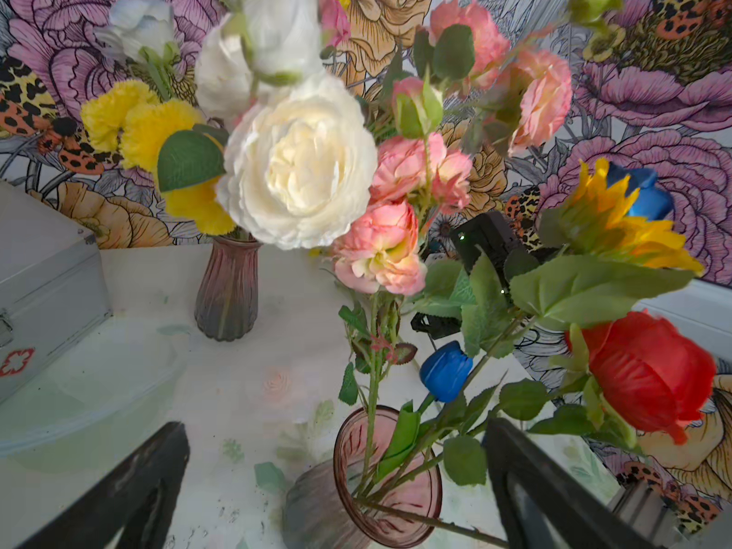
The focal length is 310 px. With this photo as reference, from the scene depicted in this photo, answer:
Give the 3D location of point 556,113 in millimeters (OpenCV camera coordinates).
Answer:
(149, -120, 255)

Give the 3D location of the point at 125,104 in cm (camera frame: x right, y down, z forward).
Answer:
(-21.2, -14.0, 24.8)

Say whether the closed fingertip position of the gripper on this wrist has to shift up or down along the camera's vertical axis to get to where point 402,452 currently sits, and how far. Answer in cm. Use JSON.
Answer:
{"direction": "down", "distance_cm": 9.7}

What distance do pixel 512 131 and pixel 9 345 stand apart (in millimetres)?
557

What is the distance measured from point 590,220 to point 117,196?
0.628 m

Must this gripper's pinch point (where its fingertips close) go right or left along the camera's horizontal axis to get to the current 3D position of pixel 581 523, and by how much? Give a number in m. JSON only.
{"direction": "right", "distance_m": 0.051}

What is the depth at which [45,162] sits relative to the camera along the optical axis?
1.300 feet

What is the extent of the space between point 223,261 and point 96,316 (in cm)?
20.9

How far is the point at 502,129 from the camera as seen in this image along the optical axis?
27.5 cm

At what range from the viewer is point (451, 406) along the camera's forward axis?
26.0cm

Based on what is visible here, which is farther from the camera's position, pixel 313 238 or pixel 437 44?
pixel 437 44

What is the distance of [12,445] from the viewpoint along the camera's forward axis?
0.319 meters

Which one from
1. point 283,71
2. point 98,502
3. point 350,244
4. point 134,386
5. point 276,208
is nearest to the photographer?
point 98,502

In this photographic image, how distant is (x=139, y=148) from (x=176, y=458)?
0.770ft

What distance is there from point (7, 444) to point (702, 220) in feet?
3.422

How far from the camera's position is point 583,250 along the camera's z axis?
0.201 m

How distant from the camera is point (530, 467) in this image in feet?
0.265

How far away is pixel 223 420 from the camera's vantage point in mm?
427

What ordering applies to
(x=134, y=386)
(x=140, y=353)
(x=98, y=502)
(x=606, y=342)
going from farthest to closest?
(x=140, y=353) > (x=134, y=386) > (x=606, y=342) > (x=98, y=502)

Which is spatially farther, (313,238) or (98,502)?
(313,238)

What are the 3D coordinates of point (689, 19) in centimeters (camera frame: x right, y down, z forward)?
(53.0, -39.5, 54.9)

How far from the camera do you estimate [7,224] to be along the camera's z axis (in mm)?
316

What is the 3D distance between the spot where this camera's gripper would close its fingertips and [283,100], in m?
0.117

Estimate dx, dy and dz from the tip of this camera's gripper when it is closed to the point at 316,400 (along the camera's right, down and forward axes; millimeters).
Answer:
(-75, 143, 407)

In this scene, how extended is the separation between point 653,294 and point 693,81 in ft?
2.042

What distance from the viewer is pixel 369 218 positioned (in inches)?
7.71

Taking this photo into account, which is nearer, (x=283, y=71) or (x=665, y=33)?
(x=283, y=71)
